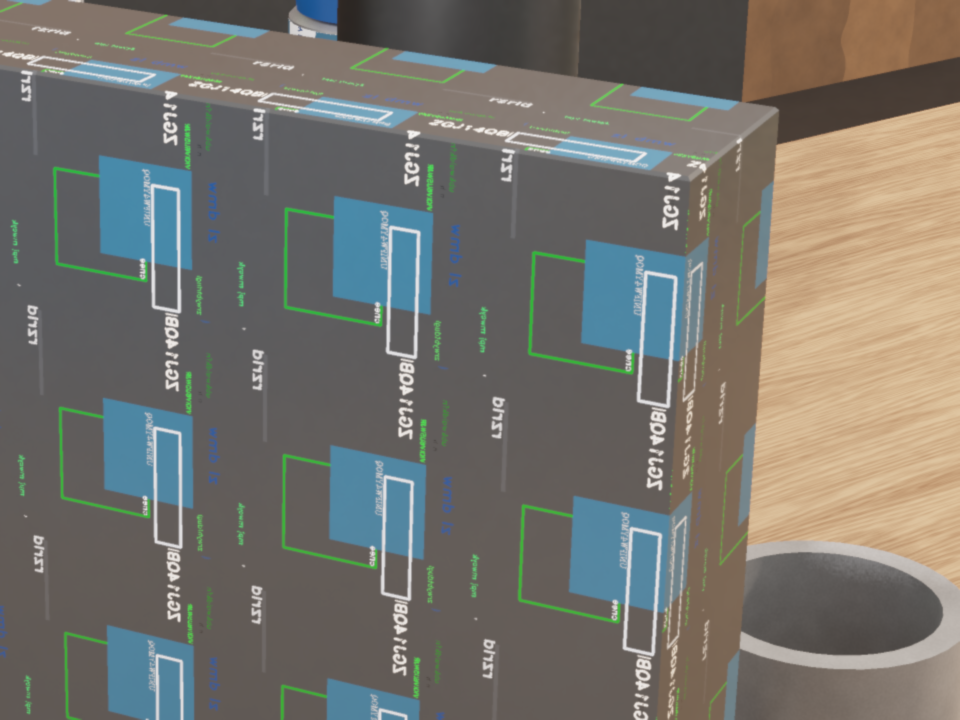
**Question:** does point (x=733, y=189) sit closer to the lens than point (x=870, y=618) does
**Answer:** Yes.

**Question:** does point (x=643, y=466) sit closer to the lens than point (x=788, y=361) does
**Answer:** Yes.

**Question:** does point (x=775, y=245) sit closer to the lens than point (x=438, y=601) does
**Answer:** No.

**Question:** What's the distance to point (x=258, y=160) from the camera position?
**Answer:** 0.630 m.

